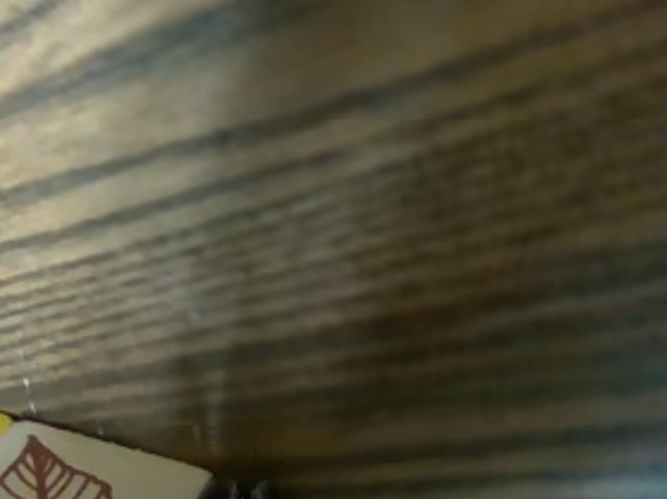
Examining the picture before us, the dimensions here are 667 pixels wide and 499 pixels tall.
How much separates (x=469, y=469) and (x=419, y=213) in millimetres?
29

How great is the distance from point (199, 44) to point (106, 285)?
3.2 centimetres

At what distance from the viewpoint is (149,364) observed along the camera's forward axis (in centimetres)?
9.2

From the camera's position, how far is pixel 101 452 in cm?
9.8

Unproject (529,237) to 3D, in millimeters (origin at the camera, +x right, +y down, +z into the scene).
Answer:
(17, -1, 71)

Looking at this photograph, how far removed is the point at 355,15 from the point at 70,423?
6.7cm

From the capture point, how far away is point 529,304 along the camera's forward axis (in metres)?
0.073

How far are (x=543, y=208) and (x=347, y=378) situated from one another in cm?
2.8

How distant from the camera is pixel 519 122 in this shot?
0.218 feet

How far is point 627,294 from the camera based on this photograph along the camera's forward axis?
0.230 ft

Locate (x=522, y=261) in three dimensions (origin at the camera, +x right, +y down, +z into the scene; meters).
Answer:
(0.017, 0.001, 0.072)

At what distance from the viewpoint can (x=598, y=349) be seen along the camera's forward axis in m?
0.073

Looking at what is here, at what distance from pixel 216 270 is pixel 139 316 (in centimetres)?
1.3

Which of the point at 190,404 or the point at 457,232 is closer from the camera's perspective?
the point at 457,232

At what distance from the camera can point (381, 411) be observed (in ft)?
0.275

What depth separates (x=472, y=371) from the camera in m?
0.078

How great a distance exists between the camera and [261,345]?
85 mm

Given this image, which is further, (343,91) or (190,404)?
(190,404)

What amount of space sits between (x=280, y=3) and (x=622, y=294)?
1.54 inches

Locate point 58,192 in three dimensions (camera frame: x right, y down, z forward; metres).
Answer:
(-0.031, -0.007, 0.085)
